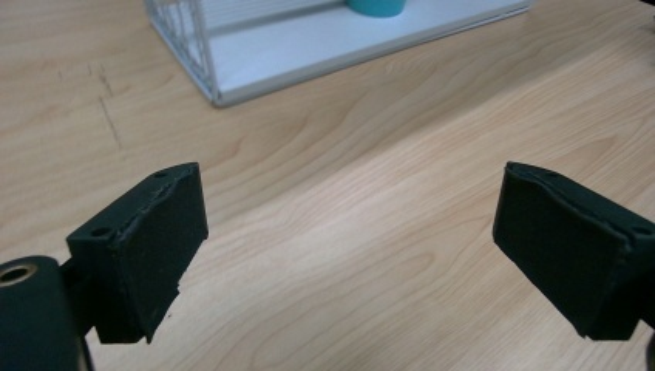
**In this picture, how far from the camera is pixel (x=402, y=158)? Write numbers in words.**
twenty-three centimetres

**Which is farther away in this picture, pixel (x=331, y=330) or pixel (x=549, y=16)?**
pixel (x=549, y=16)

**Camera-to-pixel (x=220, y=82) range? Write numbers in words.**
twenty-six centimetres

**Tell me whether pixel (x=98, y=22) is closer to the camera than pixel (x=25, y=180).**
no

